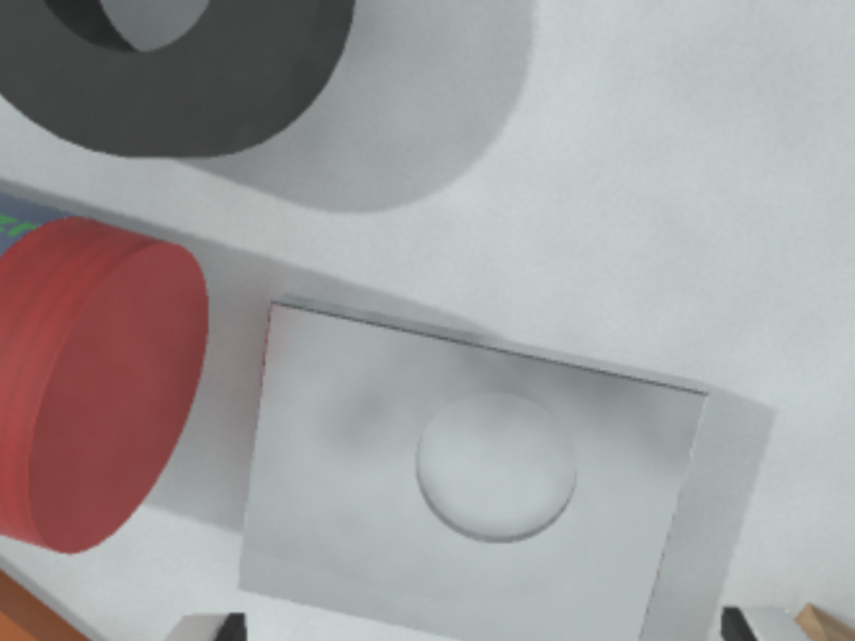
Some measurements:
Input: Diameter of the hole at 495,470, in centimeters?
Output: Approximately 3 centimetres.
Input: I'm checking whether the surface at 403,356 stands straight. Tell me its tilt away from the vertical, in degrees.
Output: Approximately 90°.
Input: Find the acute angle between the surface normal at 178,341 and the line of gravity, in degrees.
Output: Approximately 90°.
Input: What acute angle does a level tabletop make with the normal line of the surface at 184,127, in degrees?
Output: Approximately 90°.
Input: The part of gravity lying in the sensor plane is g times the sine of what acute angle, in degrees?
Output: Approximately 15°.
